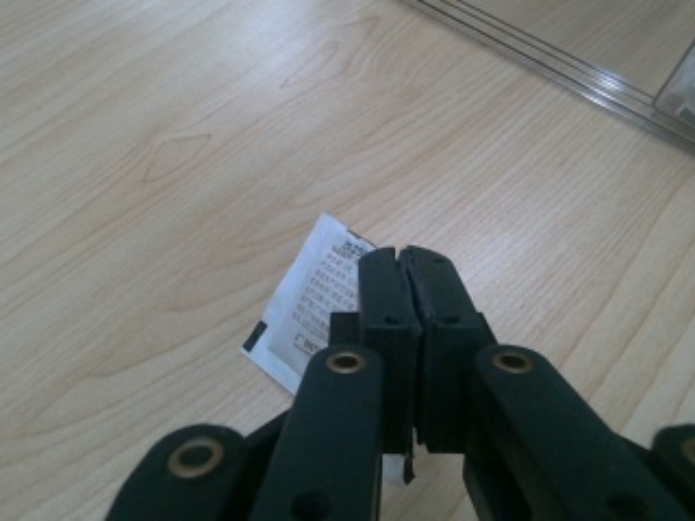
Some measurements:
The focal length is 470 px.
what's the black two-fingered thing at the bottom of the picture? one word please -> gripper
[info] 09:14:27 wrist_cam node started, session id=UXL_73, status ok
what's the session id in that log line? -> the session id is UXL_73.
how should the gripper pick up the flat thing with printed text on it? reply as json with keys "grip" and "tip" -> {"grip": "gentle pinch", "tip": "grab it by an edge and don't squeeze hard, so it doesn't tear"}
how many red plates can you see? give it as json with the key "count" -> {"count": 0}
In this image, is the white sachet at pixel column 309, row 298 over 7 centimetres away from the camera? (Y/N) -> Y
